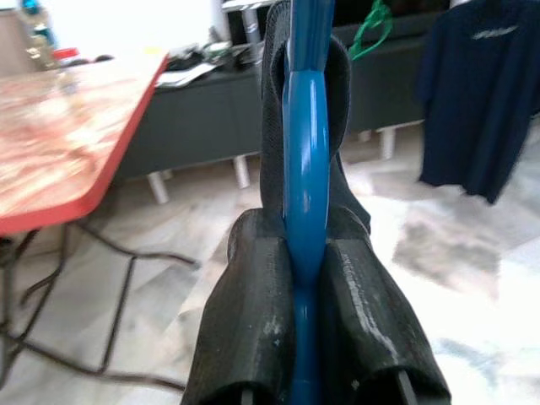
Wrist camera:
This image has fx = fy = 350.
Prompt: Compute the depth of the surface at (515, 261) in camera coordinates. Measure in inches. Tell me briefly.
Response: About 42in from the camera.

Prompt: How far away from the viewer does the surface at (488, 130) sit? Measure in inches. Tell me briefly.
Response: I'd say 40in.

Prompt: Compared with the surface at (524, 254), is the surface at (316, 106) closer to the camera?
Response: Yes.

Prompt: I'd like to know the distance between the surface at (515, 261) and the surface at (166, 310). Measure in inches. Tell me briefly.
Response: The distance is about 44in.

Prompt: Where along the depth axis is the surface at (166, 310), counting from the camera? Measure in inches. Tell me briefly.
Response: Close to 41in.

Prompt: Work out whether the surface at (18, 132) or the surface at (153, 79) is the more distant one. Tell me briefly.
Response: The surface at (153, 79) is further away.

